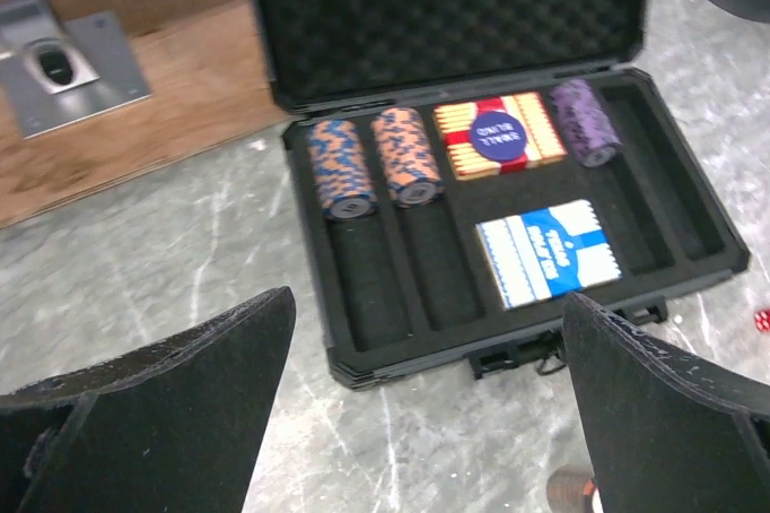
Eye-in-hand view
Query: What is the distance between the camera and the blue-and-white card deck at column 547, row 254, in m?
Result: Close to 0.350m.
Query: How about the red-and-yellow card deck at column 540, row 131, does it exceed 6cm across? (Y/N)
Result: Y
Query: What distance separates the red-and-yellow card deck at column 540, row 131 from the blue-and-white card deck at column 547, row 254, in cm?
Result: It's about 10.9cm.
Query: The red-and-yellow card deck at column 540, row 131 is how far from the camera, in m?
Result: Roughly 0.395m from the viewpoint.
